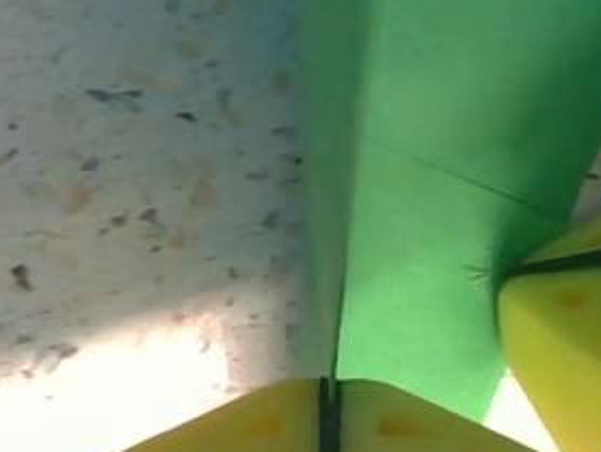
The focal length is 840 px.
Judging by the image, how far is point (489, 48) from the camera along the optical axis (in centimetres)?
11.6

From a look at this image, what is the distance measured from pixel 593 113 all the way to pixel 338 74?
0.041 meters

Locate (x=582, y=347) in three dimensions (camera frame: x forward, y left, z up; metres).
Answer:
(0.105, -0.035, -0.015)

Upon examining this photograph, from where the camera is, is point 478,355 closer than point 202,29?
No

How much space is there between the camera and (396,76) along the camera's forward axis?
4.48 inches

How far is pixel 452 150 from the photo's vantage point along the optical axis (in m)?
0.119

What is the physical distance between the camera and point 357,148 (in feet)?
0.379

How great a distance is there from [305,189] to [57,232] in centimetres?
3.3

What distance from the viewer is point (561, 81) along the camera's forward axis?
121mm

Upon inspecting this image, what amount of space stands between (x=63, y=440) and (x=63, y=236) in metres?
0.029

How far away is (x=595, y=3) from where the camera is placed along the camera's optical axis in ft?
0.386

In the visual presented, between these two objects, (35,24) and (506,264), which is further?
(506,264)

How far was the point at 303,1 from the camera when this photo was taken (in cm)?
10.9

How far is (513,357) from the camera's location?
0.126 meters

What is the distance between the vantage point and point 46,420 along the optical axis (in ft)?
0.387

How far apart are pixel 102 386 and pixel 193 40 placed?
4.9 centimetres

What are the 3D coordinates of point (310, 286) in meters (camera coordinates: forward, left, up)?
(0.122, -0.001, -0.008)

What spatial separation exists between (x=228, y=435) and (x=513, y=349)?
0.195 feet

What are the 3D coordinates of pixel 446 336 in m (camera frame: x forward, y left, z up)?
(0.129, -0.022, -0.016)

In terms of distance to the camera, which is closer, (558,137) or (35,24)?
(35,24)
